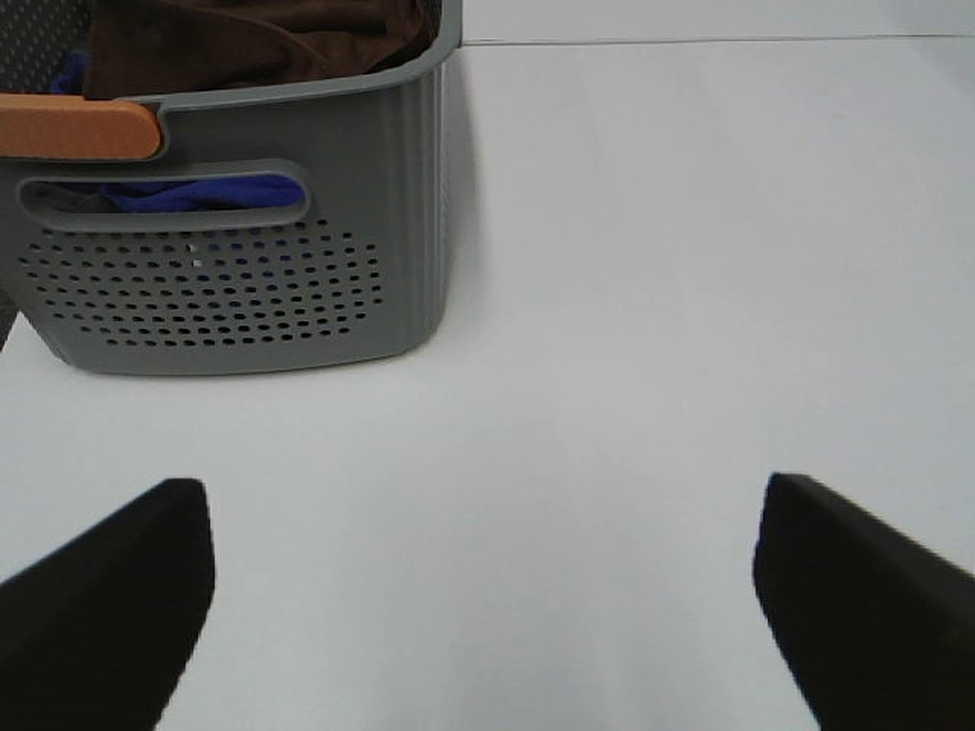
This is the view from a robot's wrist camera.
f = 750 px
Q: To slide the orange handle toward the centre of the photo, which side of it should you push on, left or right?
a) right b) left
A: b
Q: Is the claim 'the blue cloth at <197, 195> is not on the right side of the photo' correct?
a) no b) yes
A: b
Q: Pushing it toward the image centre, which direction does the orange handle go: right or left?
a) left b) right
A: b
